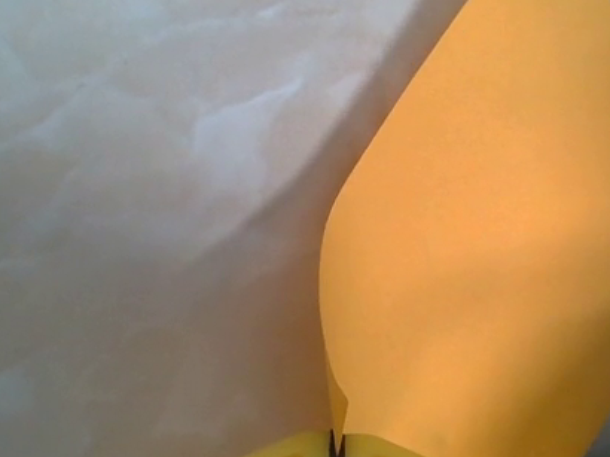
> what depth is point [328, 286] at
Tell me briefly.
In camera coordinates, point [328, 286] has a depth of 10.6 cm.
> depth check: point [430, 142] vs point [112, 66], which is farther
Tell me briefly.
Between point [430, 142] and point [112, 66], the greater distance from the camera belongs to point [430, 142].
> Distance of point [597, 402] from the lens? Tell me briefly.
The estimated depth of point [597, 402] from the camera is 14.1 cm.
